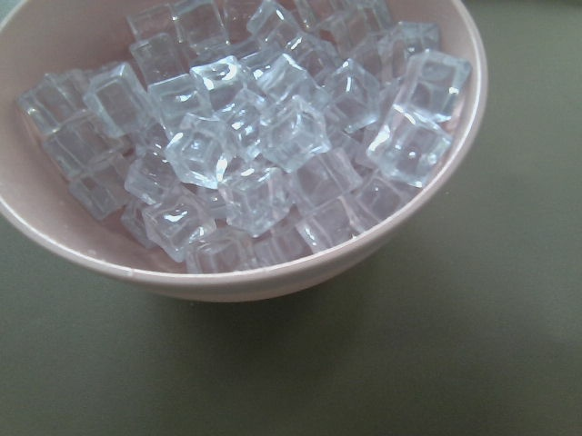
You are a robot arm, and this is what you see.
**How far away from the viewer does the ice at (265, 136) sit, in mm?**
Approximately 204mm.

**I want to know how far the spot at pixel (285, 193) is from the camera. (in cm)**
I'd estimate 20.3cm.

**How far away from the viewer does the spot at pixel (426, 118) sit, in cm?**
Around 18.4cm.

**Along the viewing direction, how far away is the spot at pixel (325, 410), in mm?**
200mm, roughly.

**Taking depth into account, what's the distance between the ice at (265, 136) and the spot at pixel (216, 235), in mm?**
They're about 54mm apart.

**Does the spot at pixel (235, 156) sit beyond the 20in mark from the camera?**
No

